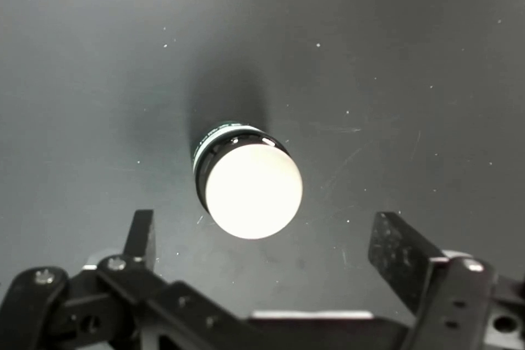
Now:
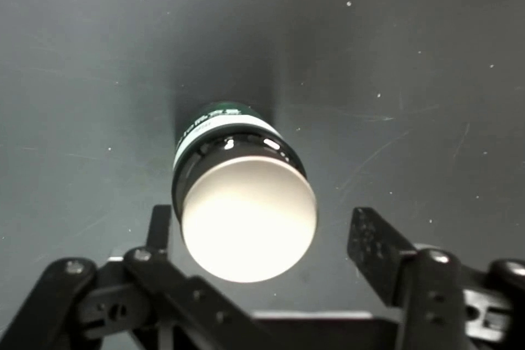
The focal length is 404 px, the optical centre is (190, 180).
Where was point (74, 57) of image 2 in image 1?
[110, 91]
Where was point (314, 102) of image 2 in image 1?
[297, 118]
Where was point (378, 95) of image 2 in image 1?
[347, 112]
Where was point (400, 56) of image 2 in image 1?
[360, 81]
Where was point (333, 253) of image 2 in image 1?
[322, 242]
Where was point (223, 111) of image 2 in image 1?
[229, 125]
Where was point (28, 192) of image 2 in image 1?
[72, 200]
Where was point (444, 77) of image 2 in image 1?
[396, 96]
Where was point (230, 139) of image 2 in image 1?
[235, 139]
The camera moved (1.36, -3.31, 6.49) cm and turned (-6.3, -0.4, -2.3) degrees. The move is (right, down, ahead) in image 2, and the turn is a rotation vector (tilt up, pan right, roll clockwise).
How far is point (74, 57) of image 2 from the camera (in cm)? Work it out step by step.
Same point in image 1: (110, 91)
Lens distortion: small
With the camera's turn undone = (110, 91) rotated by (6.3, 0.4, 2.3) degrees = (115, 40)
Disparity in x = 115 - 74 = 41 px
Pixels from centre = 115 - 190 = -75 px
Depth = (focal length * move right - pixels from centre * move ahead) / disparity = (404 * 1.36 - (-75) * 6.49) / 41 = (549.44 - (-486.75)) / 41 = 1036.19 / 41 = 25.3 cm
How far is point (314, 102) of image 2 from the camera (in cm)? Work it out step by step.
Same point in image 1: (297, 118)
Lens distortion: small
With the camera's turn undone = (297, 118) rotated by (6.3, 0.4, 2.3) degrees = (306, 76)
Disparity in y = 76 - 102 = -26 px
Pixels from centre = 76 - 180 = -104 px
Depth = (focal length * move down - pixels from centre * move ahead) / disparity = (404 * (-3.31) - (-104) * 6.49) / (-26) = (-1337.24 - (-674.96)) / (-26) = -662.28 / (-26) = 25.5 cm
